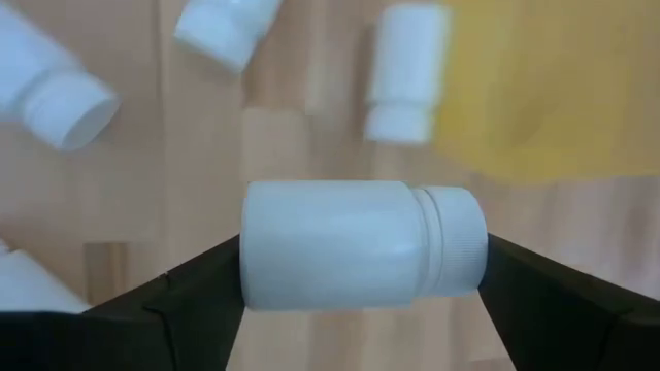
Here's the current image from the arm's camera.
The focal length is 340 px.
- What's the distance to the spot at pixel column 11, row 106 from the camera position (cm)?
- Its depth is about 13.7 cm.
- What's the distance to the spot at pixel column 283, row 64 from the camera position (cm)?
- Its depth is about 19.2 cm.
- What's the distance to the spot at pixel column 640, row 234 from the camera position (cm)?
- Its depth is about 27.8 cm.
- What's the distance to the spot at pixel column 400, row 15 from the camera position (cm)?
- Its depth is about 16.4 cm.
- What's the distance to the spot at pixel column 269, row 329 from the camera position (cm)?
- Its depth is about 22.1 cm.
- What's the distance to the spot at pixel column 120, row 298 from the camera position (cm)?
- Its depth is about 6.4 cm.
